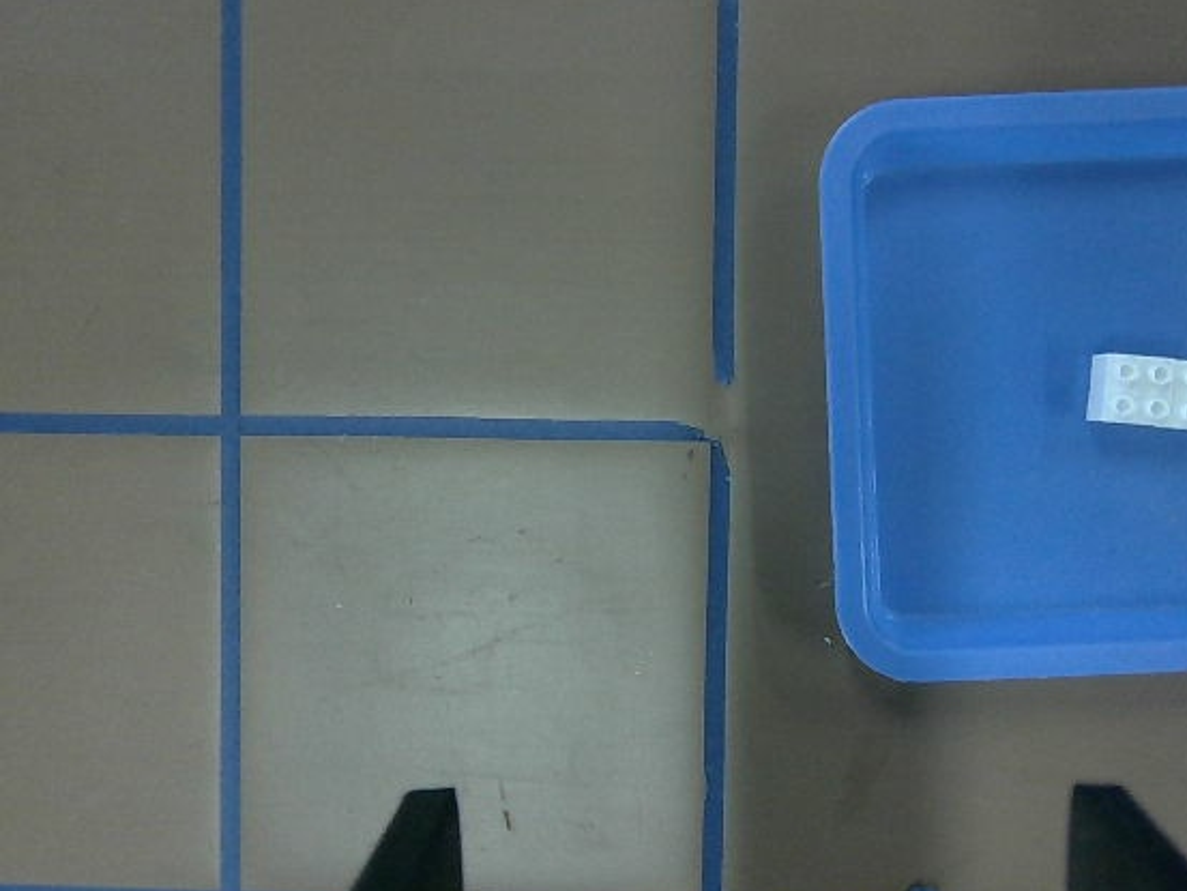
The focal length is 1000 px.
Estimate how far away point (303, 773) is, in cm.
49.8
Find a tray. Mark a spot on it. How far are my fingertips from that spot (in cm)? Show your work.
Where the fingertips would meet: pixel (769, 797), depth: about 16.0 cm
Tray: pixel (1014, 237), depth: about 47.9 cm
Forward = object depth - fingertip depth = 47.9 - 16.0 = 31.9 cm
Right of the fingertips: about 14.2 cm
Down from the fingertips: about -15.5 cm
Straight-line distance = sqrt(forward^2 + right^2 + down^2) = sqrt(31.9^2 + 14.2^2 + (-15.5)^2) = 38.2 cm
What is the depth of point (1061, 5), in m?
0.476
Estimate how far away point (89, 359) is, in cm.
49.1
